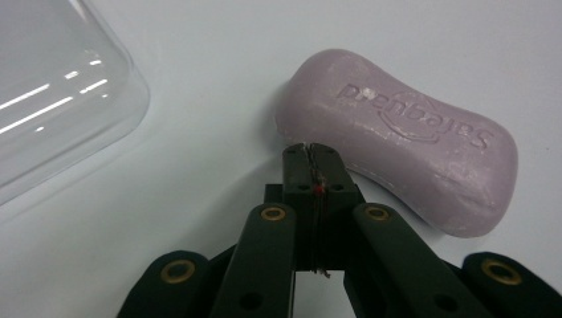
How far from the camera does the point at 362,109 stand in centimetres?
10.6

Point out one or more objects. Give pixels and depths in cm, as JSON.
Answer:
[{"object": "lilac oblong soap bar", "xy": [404, 135], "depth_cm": 10.4}]

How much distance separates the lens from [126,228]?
0.11 metres

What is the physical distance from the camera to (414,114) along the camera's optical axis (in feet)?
0.35

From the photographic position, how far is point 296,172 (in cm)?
8.4

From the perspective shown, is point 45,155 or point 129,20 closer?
point 45,155

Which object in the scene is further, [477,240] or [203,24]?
[203,24]

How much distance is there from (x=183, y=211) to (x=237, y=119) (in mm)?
47

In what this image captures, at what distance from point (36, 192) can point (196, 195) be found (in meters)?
0.06

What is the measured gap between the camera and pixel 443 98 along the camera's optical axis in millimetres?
147

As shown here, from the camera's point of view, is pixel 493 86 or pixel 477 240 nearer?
pixel 477 240

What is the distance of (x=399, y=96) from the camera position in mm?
110

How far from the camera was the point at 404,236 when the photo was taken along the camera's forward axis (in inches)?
2.53

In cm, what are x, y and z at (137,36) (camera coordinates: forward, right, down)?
(14.7, -7.4, -6.3)

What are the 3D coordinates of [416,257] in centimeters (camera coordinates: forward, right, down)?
(5.8, 2.7, 2.0)

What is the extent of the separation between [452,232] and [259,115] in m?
0.09

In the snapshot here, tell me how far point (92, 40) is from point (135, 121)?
5.4 centimetres

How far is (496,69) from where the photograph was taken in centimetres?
15.8
